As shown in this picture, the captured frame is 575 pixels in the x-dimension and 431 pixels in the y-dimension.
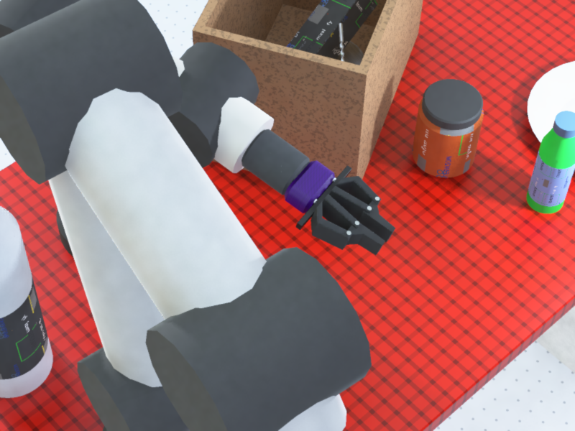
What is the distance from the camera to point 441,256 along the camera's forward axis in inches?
57.69

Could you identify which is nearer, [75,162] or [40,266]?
[75,162]

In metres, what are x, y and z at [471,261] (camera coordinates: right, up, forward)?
(0.215, -0.053, 1.462)

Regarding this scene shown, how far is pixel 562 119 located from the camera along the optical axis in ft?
4.605

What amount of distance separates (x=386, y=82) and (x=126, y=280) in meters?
0.583

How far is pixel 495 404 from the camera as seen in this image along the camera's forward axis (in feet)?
7.781

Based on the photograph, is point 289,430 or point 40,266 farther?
point 40,266

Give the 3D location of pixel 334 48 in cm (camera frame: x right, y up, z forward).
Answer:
(5.9, 20.8, 155.3)

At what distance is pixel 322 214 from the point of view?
1.209 metres

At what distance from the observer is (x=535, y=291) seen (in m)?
1.438

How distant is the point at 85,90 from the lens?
2.910 feet

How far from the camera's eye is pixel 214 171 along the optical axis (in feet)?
5.039

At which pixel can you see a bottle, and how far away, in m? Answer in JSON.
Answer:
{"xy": [553, 166], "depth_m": 1.435}

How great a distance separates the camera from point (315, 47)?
60.60 inches

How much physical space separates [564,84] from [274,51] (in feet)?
1.492

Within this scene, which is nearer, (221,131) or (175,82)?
(175,82)

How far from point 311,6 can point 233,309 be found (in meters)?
0.923

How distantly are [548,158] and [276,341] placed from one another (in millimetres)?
687
